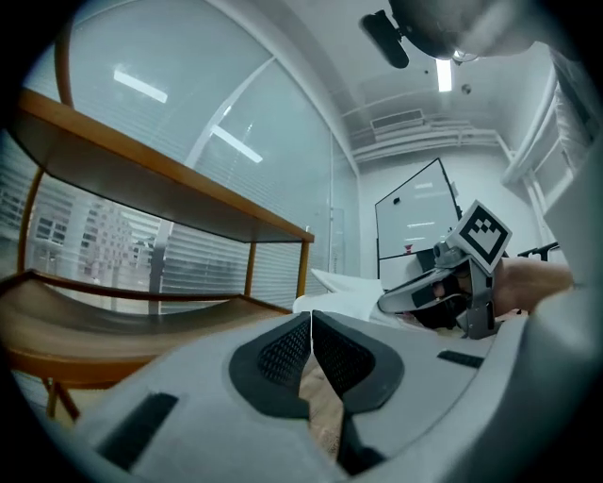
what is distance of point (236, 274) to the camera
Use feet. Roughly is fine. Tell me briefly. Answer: Approximately 2 ft.
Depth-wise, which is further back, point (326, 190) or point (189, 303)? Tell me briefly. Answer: That's point (326, 190).
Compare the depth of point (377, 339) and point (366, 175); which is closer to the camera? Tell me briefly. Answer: It's point (377, 339).
